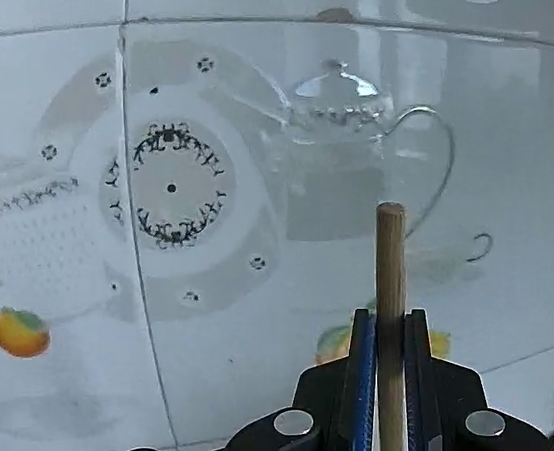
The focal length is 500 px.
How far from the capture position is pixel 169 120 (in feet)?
0.831

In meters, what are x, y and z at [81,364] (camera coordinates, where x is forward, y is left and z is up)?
(0.270, 0.118, -0.081)

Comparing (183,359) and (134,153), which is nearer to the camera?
(134,153)

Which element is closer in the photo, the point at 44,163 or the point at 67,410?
the point at 44,163

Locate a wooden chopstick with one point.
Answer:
[390, 275]

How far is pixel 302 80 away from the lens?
26.5 centimetres

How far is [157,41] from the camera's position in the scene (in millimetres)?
242

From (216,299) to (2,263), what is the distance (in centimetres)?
12.5

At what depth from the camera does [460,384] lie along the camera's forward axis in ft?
0.295

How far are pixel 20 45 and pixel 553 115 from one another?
348mm

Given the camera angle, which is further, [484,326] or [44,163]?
[484,326]

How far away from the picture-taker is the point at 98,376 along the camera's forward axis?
10.78 inches

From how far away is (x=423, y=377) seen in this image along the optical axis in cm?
9.3

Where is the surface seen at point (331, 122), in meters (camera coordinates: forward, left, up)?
(0.275, -0.030, 0.058)

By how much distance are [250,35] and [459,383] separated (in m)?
0.215

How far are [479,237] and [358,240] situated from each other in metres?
0.091

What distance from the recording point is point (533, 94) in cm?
30.5

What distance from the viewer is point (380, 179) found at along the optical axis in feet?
0.954
